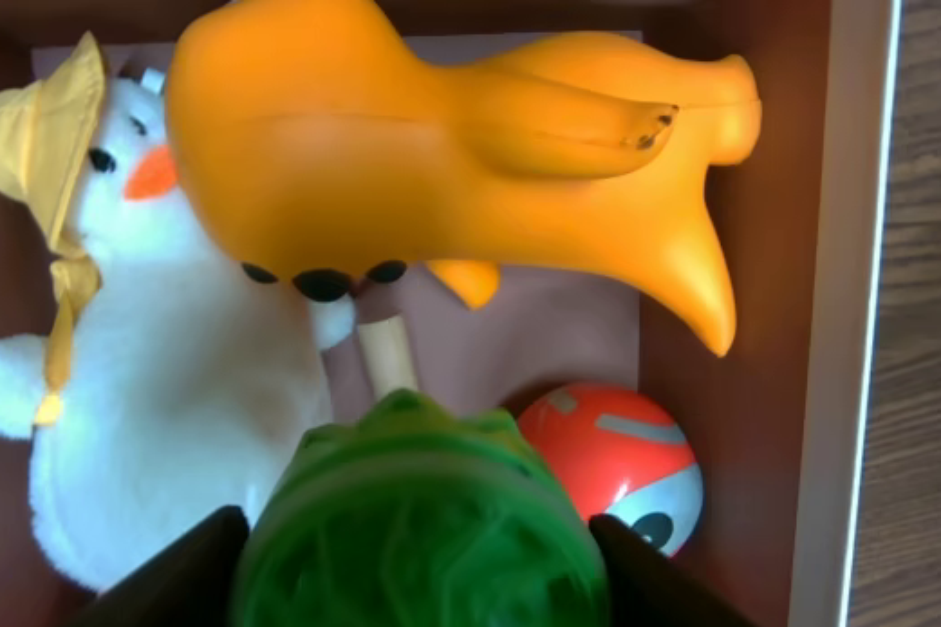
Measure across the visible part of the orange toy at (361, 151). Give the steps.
Actual span ≈ 12.4 cm
Opposite edges: (170, 126), (704, 198)
Span in the image = √((704 − 170)² + (198 − 126)²) = 539 px
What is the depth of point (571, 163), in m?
0.111
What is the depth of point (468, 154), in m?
0.118
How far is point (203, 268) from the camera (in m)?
0.137
